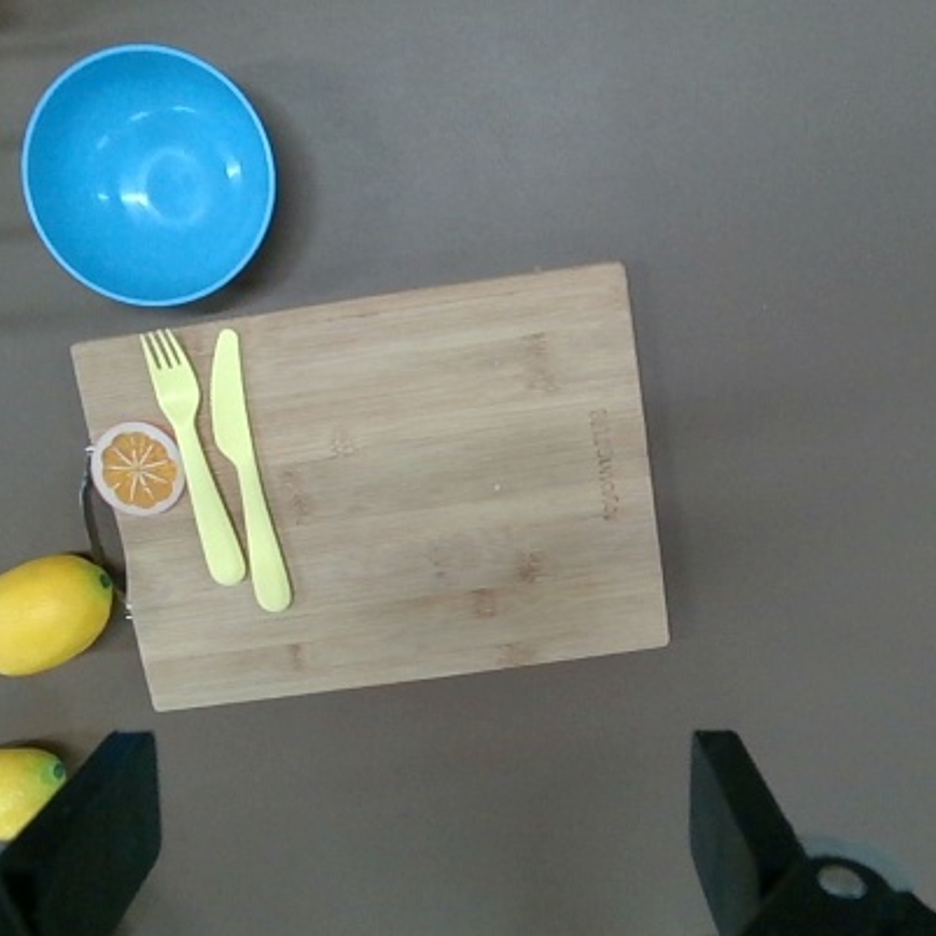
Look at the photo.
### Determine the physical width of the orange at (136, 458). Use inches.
2.2 in or so.

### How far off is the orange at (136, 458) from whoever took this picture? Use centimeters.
About 54.2 cm from the camera.

